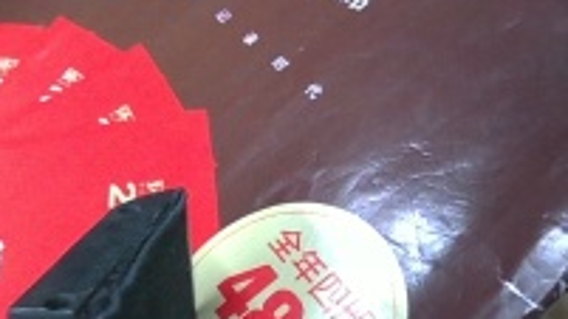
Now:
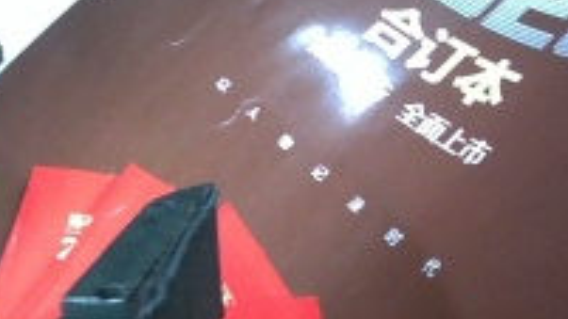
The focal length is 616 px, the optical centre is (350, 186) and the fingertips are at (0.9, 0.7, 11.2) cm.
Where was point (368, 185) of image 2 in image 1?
[263, 23]
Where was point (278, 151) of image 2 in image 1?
[189, 0]
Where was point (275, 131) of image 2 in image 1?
out of view
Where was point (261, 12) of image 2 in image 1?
out of view
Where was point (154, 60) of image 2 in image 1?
out of view
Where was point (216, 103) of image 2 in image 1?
out of view
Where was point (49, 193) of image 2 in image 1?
out of view
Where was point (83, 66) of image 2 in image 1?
out of view
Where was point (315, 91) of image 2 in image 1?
out of view
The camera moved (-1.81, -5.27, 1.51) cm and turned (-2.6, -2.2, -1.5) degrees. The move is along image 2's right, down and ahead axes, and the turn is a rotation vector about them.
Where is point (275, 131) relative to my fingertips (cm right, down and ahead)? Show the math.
Match in image 1: out of view, so can't triangulate
Depth by eye ≈ 14.5 cm
Right of the camera = (x − centre x) × depth / focal length = (275 − 350) × 14.5 / 616 = -1.8 cm
Down from the camera = (y − centre y) × depth / focal length = (131 − 186) × 14.5 / 616 = -1.3 cm
Offset = (right, down, depth) − fingertips = (-1.8, -1.3, 14.5) − (0.9, 0.7, 11.2) = (-2.7, -2.0, 3.3) cm
If I closed now, would that point be between the fingertips? no
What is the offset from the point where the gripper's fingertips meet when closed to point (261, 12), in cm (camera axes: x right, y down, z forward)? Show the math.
Match in image 1: out of view, so can't triangulate
Depth by eye ≈ 16.3 cm
Right of the camera = (x − centre x) × depth / focal length = (261 − 350) × 16.3 / 616 = -2.4 cm
Down from the camera = (y − centre y) × depth / focal length = (12 − 186) × 16.3 / 616 = -4.6 cm
Offset = (right, down, depth) − fingertips = (-2.4, -4.6, 16.3) − (0.9, 0.7, 11.2) = (-3.3, -5.3, 5.1) cm
If I closed now, would that point be between the fingertips? no
